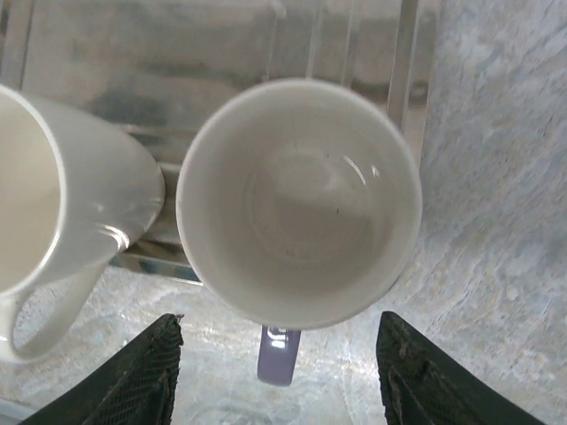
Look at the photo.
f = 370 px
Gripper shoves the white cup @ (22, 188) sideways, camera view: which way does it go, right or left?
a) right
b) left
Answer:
b
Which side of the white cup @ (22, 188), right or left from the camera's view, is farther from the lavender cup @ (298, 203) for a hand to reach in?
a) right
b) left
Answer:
b
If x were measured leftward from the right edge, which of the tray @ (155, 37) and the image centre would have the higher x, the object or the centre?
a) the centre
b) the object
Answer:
b
